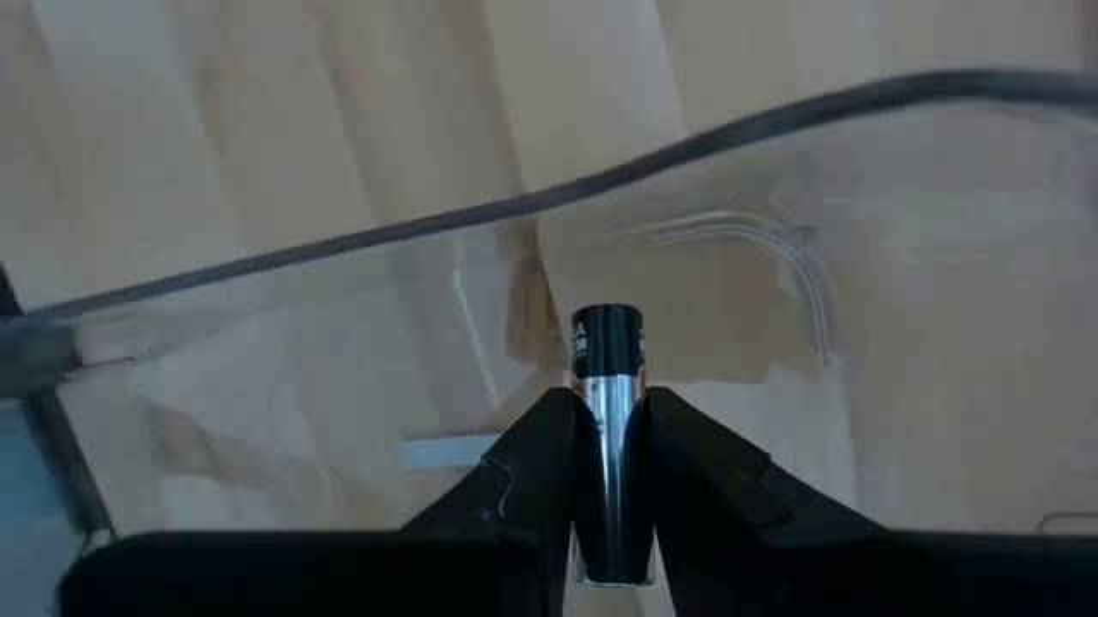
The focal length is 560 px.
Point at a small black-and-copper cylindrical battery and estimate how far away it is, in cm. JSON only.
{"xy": [611, 515], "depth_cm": 8.4}
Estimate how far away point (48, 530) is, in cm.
22.2
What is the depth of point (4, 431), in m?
0.216
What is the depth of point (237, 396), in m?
0.187
